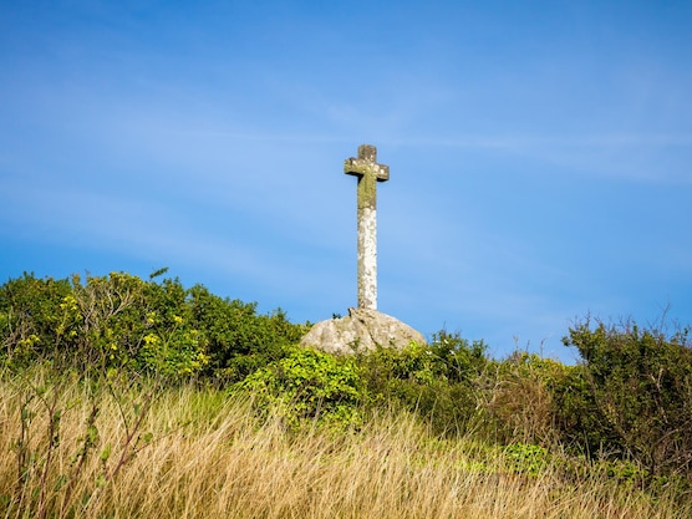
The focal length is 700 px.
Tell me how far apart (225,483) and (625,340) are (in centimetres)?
575

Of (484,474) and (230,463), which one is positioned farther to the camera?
(484,474)

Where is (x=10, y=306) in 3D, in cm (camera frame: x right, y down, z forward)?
(-573, 81, 1218)

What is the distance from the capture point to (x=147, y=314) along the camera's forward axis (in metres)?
11.0

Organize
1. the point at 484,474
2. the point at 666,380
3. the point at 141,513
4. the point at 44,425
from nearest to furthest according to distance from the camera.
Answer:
the point at 141,513, the point at 44,425, the point at 484,474, the point at 666,380

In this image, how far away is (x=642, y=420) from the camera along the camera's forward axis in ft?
27.5

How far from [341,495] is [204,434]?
1.59 meters

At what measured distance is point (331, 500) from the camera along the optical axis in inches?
227

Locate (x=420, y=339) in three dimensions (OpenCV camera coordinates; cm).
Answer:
(144, 155, 1366)

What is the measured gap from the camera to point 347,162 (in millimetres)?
15542

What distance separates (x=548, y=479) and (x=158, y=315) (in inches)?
258

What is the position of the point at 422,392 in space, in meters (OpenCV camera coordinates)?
(1.16, 2.01, 10.61)

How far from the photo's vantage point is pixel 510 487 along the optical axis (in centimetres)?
674

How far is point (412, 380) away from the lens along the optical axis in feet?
38.5

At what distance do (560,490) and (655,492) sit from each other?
1119 millimetres

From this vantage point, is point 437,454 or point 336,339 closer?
point 437,454

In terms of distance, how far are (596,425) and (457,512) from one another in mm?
3444

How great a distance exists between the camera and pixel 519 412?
10.3 m

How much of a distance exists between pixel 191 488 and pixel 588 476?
484 centimetres

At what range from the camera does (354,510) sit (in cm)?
571

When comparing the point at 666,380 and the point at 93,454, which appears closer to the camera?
the point at 93,454

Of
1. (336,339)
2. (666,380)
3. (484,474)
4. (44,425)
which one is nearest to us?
(44,425)

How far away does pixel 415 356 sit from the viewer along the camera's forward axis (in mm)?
12225
